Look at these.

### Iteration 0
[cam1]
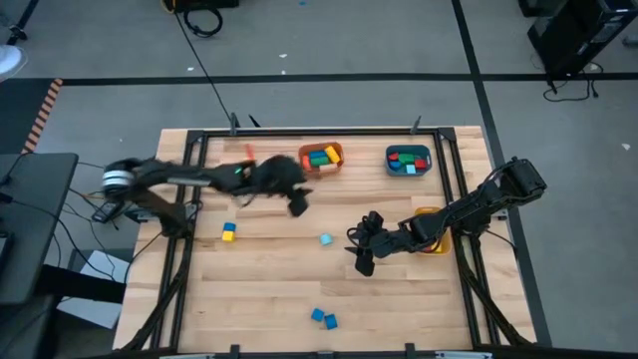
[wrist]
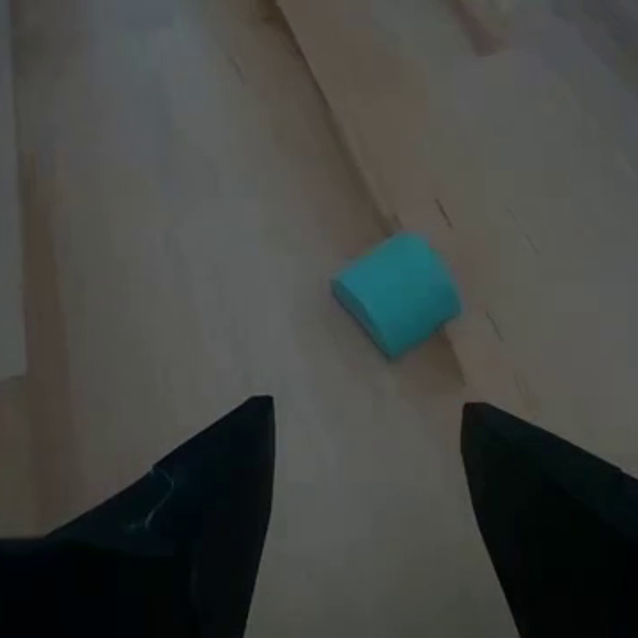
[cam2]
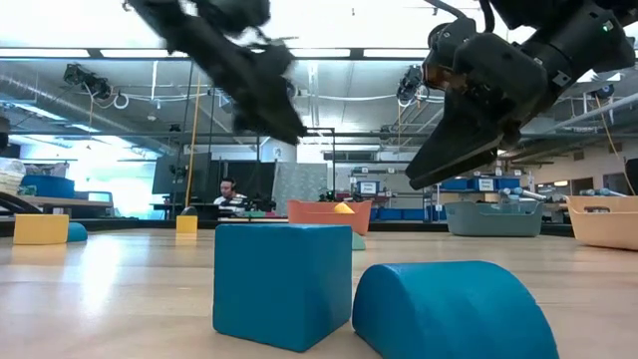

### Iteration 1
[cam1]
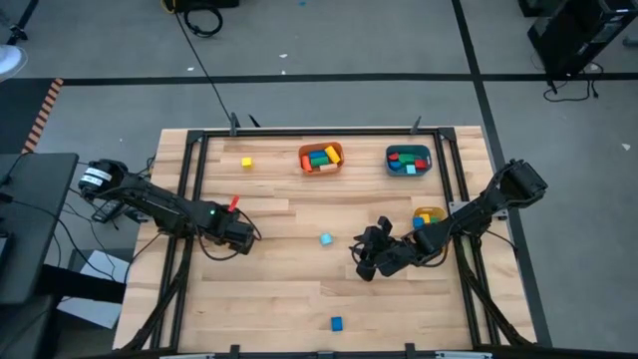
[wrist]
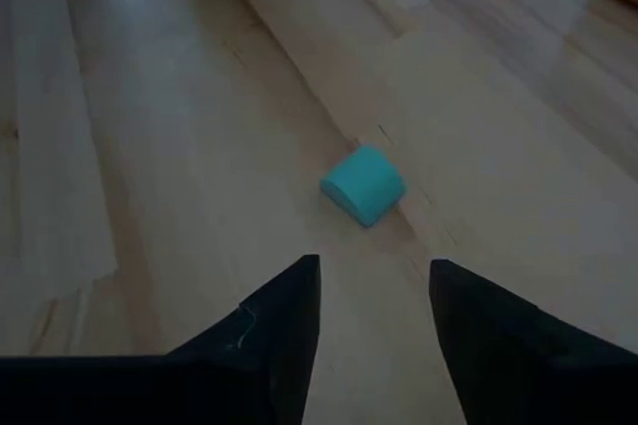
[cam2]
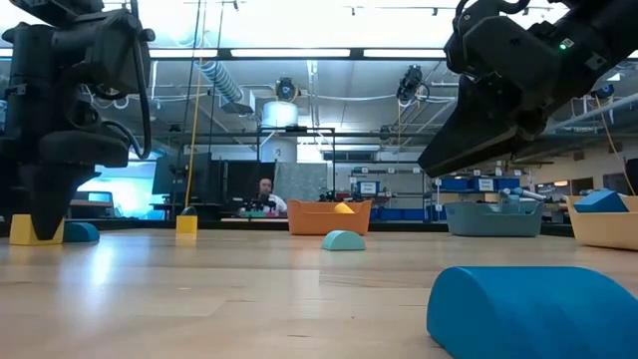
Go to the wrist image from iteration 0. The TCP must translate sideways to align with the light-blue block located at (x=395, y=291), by 1.2 centimetres to the right.
